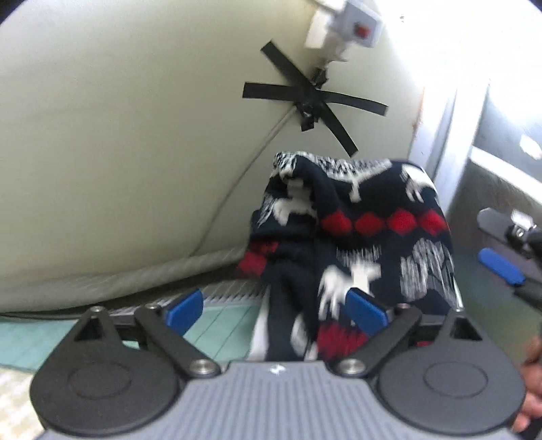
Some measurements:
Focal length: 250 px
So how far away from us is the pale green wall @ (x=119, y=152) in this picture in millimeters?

around 203 mm

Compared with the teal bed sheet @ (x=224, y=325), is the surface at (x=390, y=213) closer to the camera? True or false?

true

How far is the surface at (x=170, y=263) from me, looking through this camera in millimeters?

around 279 mm

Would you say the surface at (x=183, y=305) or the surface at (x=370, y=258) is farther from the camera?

the surface at (x=370, y=258)

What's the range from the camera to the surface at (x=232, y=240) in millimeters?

around 321 mm

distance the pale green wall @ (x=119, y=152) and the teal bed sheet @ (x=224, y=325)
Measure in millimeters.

around 213 mm

